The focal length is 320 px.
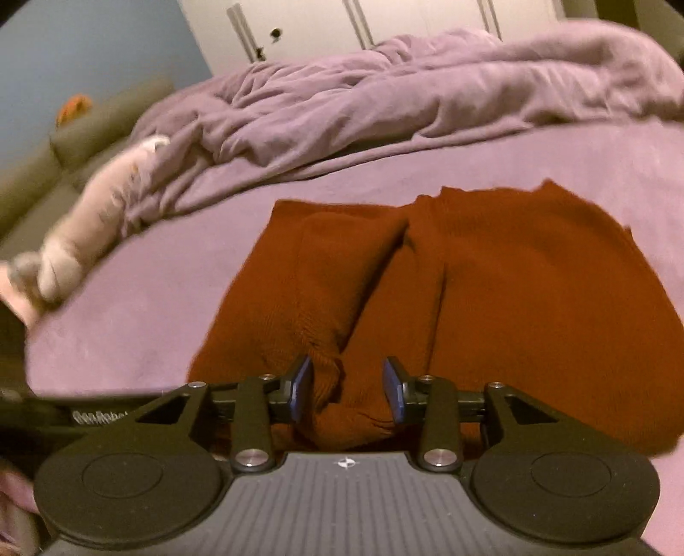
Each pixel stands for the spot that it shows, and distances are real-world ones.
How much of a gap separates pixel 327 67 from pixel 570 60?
60.8 cm

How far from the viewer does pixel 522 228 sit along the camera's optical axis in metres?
0.229

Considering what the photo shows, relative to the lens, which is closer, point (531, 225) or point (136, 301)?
point (531, 225)

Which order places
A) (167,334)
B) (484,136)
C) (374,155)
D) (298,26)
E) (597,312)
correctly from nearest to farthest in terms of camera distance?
(597,312) < (167,334) < (484,136) < (374,155) < (298,26)

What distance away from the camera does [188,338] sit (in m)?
0.301

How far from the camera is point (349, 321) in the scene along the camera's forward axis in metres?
0.175

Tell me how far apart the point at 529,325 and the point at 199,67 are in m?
2.620

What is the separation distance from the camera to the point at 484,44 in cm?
60.6

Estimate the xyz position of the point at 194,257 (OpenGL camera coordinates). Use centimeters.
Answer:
(-23.2, 5.0, -44.7)

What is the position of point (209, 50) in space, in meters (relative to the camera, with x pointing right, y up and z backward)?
(-1.038, 1.815, -1.745)

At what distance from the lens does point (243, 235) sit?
0.436 meters

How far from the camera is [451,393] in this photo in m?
0.086

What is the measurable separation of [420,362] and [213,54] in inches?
103.92

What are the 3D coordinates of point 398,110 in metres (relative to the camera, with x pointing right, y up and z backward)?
(0.081, 0.279, -0.437)

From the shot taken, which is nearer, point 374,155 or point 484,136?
point 484,136

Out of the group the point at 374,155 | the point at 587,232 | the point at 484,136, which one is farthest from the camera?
the point at 374,155

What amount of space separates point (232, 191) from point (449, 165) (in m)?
0.420

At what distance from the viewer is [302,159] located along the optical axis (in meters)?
0.517

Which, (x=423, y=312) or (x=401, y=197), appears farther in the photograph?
(x=401, y=197)

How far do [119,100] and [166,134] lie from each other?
2.794 ft

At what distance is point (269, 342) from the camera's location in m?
0.168

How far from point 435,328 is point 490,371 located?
0.038m

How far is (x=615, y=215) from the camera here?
0.208 metres
